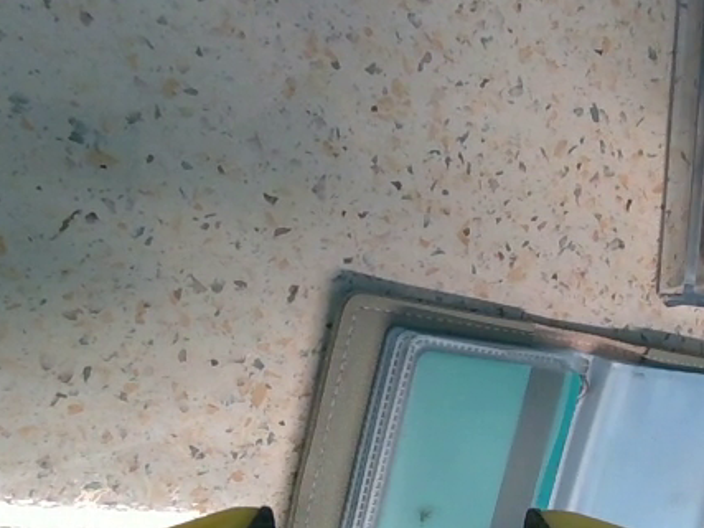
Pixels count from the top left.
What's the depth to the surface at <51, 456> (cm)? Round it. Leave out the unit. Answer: 13
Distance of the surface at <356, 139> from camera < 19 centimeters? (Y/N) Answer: Y
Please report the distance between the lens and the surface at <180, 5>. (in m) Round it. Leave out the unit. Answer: 0.13
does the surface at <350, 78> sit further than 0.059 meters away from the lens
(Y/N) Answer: Y
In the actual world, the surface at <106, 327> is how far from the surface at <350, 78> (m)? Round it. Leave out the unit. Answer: 0.07
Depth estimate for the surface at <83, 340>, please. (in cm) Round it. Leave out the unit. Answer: 13
